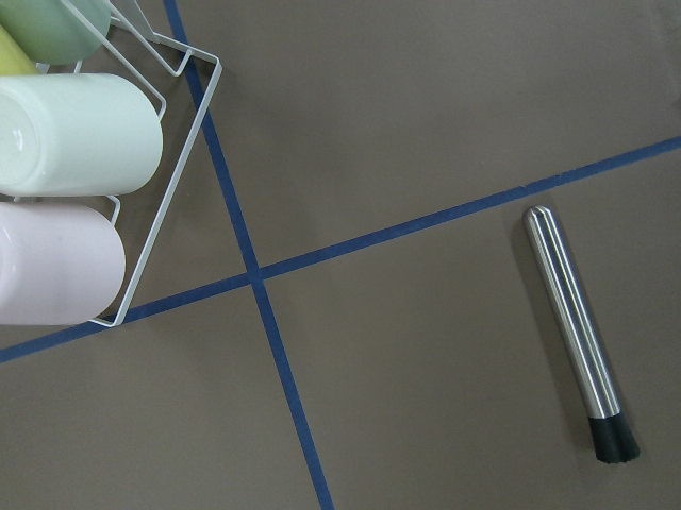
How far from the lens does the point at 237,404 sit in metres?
0.39

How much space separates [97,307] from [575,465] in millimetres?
381

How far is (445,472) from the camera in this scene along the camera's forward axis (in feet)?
1.30

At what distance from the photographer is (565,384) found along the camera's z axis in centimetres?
40.7

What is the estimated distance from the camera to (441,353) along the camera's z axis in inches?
15.88

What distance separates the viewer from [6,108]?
235 millimetres

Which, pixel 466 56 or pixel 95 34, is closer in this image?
pixel 95 34

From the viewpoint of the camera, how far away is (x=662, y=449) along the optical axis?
408 millimetres

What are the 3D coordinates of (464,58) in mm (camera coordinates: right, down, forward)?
(106, -169, 421)

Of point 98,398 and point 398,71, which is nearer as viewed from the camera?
point 98,398

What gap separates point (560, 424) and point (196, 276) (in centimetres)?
32.0

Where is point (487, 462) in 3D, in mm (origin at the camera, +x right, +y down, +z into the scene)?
(119, 167, 400)

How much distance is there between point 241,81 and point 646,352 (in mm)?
407

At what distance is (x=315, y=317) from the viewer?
399mm

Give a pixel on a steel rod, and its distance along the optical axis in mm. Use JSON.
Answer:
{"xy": [574, 319], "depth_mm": 398}

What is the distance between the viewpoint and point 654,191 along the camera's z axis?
1.387 feet

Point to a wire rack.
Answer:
(168, 191)

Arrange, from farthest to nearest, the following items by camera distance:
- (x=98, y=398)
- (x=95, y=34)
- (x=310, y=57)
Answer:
(x=310, y=57), (x=98, y=398), (x=95, y=34)

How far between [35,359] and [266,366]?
17.9cm
